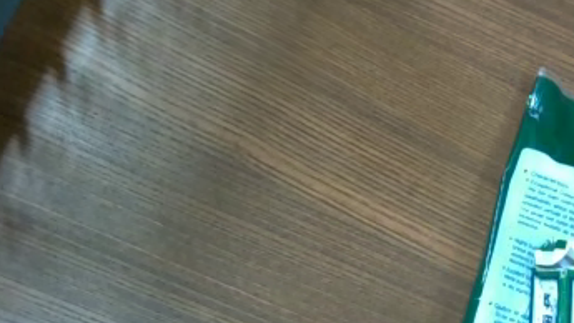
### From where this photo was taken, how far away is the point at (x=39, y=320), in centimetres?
25.4 cm.

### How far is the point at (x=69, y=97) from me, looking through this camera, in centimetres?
Estimated at 26.9 cm.

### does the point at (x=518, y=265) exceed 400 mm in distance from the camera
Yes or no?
no

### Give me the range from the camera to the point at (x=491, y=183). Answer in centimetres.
Close to 27.1 cm.

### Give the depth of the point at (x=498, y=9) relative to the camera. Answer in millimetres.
The camera is 285 mm from the point at (x=498, y=9).

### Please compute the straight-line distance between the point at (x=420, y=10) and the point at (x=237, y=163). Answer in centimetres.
Looks like 12.4 cm.

